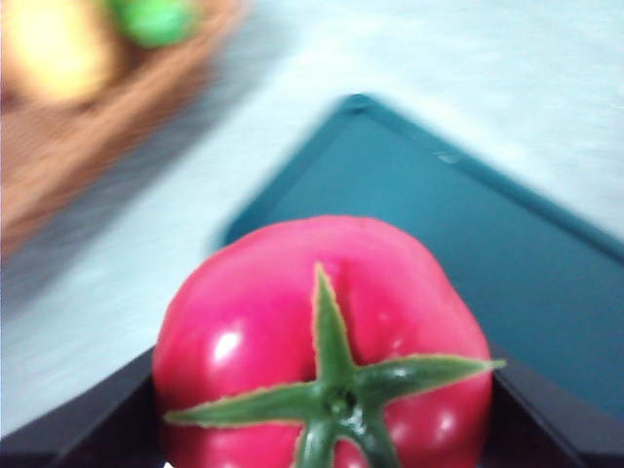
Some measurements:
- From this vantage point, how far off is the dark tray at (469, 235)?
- 271 millimeters
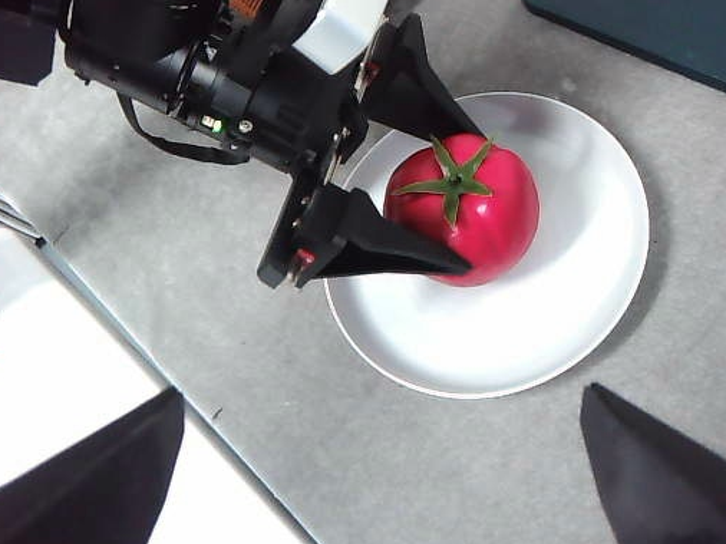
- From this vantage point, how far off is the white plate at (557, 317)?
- 341 millimeters
